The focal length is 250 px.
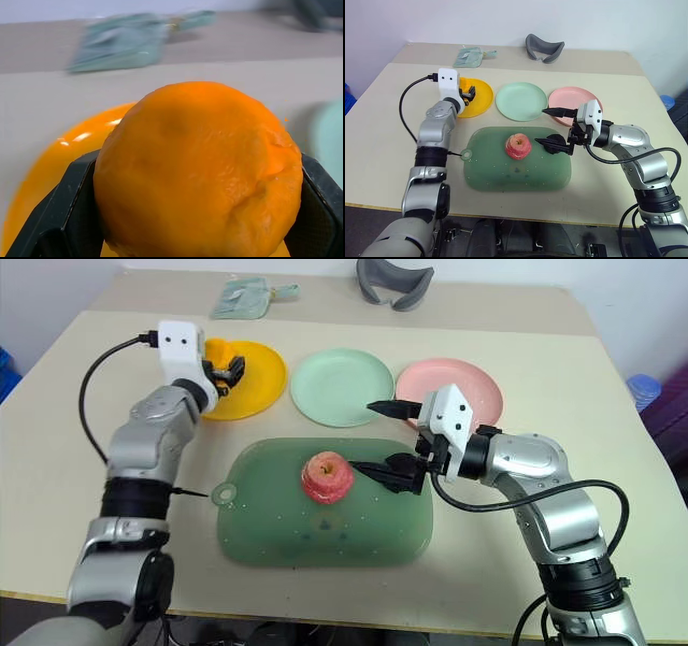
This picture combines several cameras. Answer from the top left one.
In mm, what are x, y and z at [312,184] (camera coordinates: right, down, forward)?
(39, 16, 68)

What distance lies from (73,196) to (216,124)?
0.136 ft

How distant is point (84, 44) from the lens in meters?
0.343

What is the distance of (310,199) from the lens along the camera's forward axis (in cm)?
6.7

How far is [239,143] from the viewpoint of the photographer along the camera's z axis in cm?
6.4

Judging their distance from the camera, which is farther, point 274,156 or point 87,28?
point 87,28

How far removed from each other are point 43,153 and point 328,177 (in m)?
0.183

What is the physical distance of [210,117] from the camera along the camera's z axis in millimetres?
66

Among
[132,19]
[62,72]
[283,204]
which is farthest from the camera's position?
[132,19]

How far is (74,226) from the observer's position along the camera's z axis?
0.060 meters

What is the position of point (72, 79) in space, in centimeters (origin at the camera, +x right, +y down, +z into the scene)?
(-11.6, -5.7, 28.6)

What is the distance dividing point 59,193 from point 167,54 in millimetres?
288

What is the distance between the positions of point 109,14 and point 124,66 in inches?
6.45

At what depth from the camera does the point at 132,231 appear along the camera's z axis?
60 millimetres

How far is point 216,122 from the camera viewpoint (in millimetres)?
66

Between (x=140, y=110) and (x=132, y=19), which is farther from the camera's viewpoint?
(x=132, y=19)

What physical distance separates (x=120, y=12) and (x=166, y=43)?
0.124 meters

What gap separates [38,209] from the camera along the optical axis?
0.061 m

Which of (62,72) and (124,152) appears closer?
(124,152)

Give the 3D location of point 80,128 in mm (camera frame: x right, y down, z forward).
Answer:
(-75, 0, 203)

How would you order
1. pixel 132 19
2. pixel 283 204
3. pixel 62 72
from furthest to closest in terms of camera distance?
pixel 132 19
pixel 62 72
pixel 283 204

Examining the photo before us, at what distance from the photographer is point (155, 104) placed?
7.1cm
